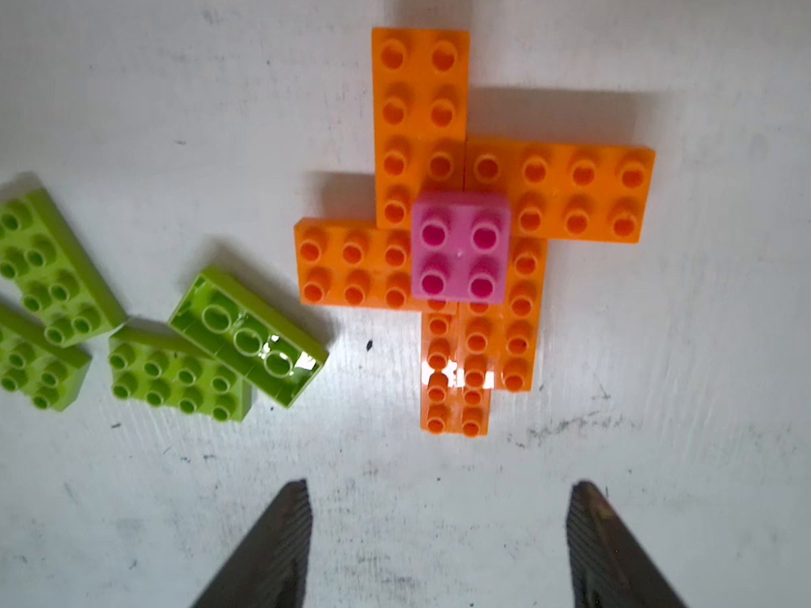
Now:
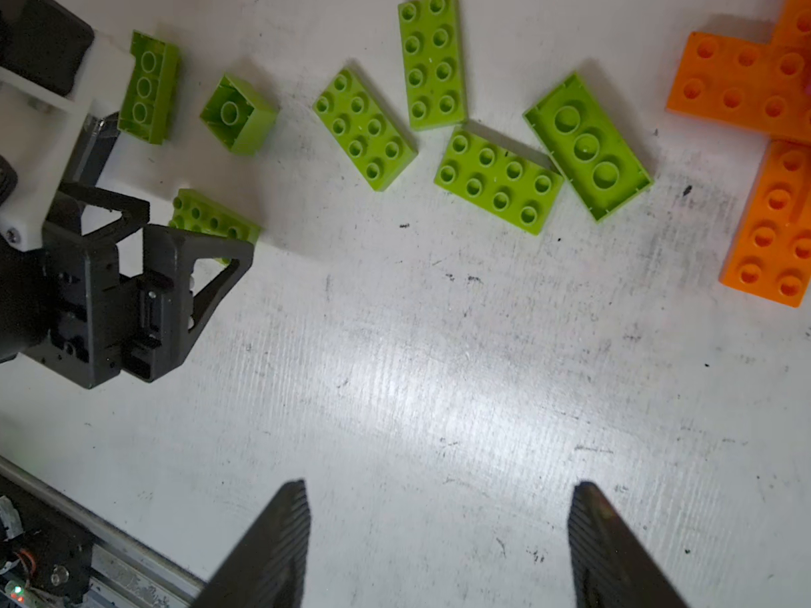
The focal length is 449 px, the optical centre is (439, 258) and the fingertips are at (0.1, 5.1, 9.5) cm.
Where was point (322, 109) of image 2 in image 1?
out of view
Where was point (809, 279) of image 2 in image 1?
[489, 412]
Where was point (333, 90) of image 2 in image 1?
out of view
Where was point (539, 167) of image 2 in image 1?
[214, 363]
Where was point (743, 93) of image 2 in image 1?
[361, 288]
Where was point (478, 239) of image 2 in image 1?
[194, 424]
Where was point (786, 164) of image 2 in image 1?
[435, 327]
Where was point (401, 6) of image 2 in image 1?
out of view
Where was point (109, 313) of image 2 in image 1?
out of view
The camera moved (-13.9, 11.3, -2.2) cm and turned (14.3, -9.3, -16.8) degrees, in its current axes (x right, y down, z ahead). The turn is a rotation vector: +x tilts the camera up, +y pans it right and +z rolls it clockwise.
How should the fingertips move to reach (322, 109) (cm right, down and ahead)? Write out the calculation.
Same point in image 1: out of view, so can't triangulate
Depth ~ 26.2 cm
Right of the camera ~ -6.9 cm
Down from the camera ~ -8.1 cm
Offset = (right, down, depth) - fingertips = (-6.9, -8.1, 26.2) - (0.1, 5.1, 9.5) = (-7.0, -13.2, 16.7) cm
Would closing now pinch that exact spot? no
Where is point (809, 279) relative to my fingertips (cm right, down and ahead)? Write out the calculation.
Same point in image 1: (489, 412)
Lens distortion: small
With the camera's turn undone = (489, 412) rotated by (-14.3, 9.3, 16.8) degrees = (503, 578)
Parallax in x = 503 - 809 = -306 px
Pixels from centre = 503 - 439 = 64 px
Depth = (focal length * move right - pixels from centre * move ahead) / parallax = (449 * (-13.9) - 64 * (-2.2)) / (-306) = (-6241.1 - (-140.8)) / (-306) = -6100.3 / (-306) = 19.9 cm
Right of the camera = (x - centre x) * depth / focal length = (809 - 439) * 19.9 / 449 = 16.4 cm
Down from the camera = (y - centre y) * depth / focal length = (279 - 258) * 19.9 / 449 = 0.9 cm
Offset = (right, down, depth) - fingertips = (16.4, 0.9, 19.9) - (0.1, 5.1, 9.5) = (16.3, -4.2, 10.4) cm
Would closing now pinch that exact spot? no
